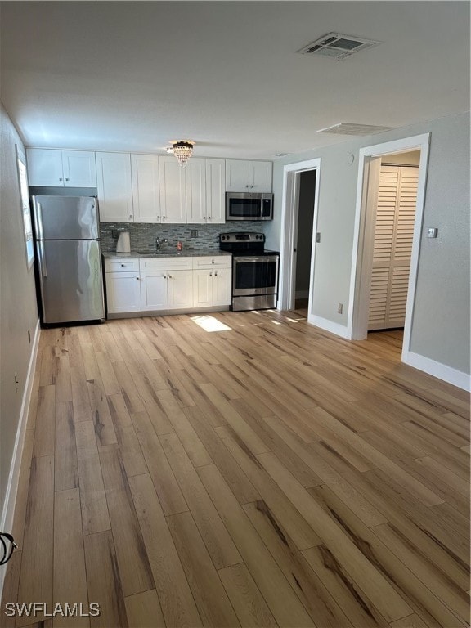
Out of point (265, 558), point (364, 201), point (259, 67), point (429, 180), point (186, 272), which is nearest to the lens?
point (265, 558)

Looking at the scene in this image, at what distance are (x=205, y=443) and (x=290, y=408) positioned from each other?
80 cm

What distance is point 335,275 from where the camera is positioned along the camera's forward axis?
16.9ft

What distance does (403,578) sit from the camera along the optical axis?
1.73 meters

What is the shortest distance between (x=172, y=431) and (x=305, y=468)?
0.93 meters

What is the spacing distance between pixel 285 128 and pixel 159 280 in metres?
2.79

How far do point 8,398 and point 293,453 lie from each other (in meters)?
1.67

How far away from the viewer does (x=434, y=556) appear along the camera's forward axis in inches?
72.4

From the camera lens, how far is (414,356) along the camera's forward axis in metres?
4.09

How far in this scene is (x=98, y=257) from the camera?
17.7 ft

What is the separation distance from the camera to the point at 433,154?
3.64m

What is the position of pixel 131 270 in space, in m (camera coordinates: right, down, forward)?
(-1.43, -0.60, 5.77)

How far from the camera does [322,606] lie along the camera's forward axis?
5.25ft

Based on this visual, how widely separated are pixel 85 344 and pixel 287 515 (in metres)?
3.34

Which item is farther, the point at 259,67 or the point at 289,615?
the point at 259,67

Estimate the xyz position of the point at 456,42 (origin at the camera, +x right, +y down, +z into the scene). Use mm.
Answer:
(1075, -1317, 2051)

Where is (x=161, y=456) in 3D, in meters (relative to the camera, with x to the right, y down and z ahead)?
(-0.45, 0.87, 2.56)

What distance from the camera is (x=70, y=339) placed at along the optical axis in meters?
4.89

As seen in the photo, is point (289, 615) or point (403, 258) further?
point (403, 258)

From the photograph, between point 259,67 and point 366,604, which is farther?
point 259,67

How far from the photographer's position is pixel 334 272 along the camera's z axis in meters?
5.18

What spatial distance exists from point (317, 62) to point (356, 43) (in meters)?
0.30

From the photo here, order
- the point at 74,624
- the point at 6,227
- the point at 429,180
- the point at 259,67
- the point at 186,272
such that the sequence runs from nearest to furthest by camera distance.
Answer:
the point at 74,624 < the point at 259,67 < the point at 6,227 < the point at 429,180 < the point at 186,272
